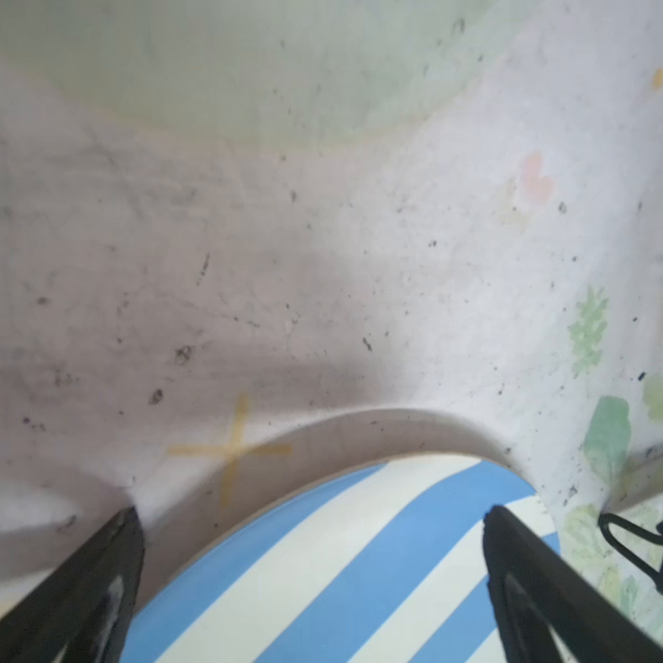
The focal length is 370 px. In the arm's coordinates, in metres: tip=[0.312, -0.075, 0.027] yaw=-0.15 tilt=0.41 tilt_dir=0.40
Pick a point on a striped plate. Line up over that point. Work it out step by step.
Striped plate: at (352, 576)
Spot straight below the gripper: (294, 495)
Gap right in the picture ≈ 0.020 m
Gap up in the picture ≈ -0.035 m
Picture right, in the arm's axes = (cos(yaw), sin(yaw)) = (cos(-0.15), sin(-0.15)) = (0.989, -0.149)
Picture up, in the arm's axes = (-sin(yaw), cos(yaw)) = (0.149, 0.989)
Move = gap right * picture right + gap up * picture up = 0.020 * (0.989, -0.149) + (-0.035) * (0.149, 0.989) = (0.015, -0.038) m
Goal = tip + move = (0.312, -0.075) + (0.015, -0.038) = (0.327, -0.113) m
Distance to move = sqrt(0.015^2 + (-0.038)^2) = 0.041 m
Lined up already (within 0.02 m)? 0.041 >= 0.02, so no
